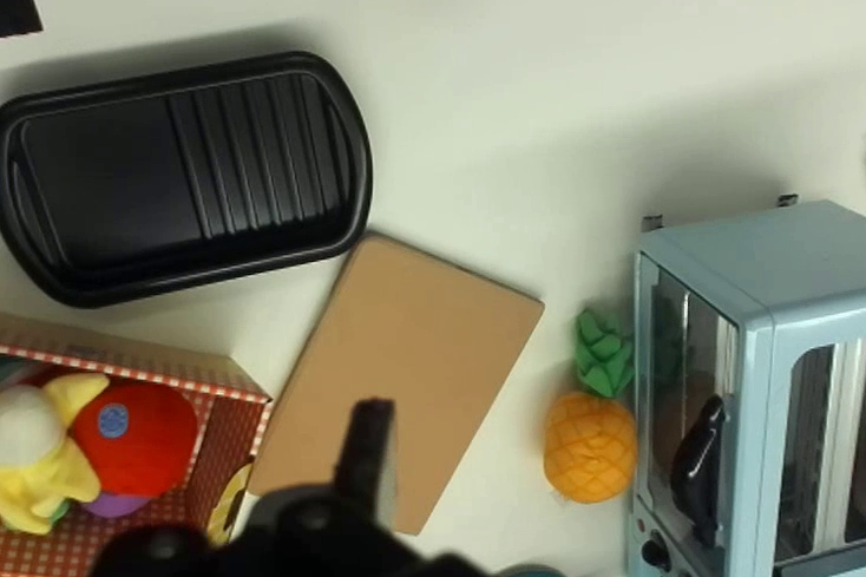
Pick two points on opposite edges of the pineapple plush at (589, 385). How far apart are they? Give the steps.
Actual size: about 16.6 cm
Edge pixels: (589, 312), (589, 502)
Apparent size = 502 - 312 = 190 px
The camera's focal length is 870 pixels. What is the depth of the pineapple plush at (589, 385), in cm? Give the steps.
Distance from the camera = focal length * actual size / apparent size = 870 * 16.6 / 190 = 76.0 cm
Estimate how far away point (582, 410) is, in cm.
74.7
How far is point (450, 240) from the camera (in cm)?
71.0
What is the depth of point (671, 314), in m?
0.712
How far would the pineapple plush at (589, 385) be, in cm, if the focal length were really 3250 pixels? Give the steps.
Distance from the camera = focal length * actual size / apparent size = 3250 * 16.6 / 190 = 283.9 cm
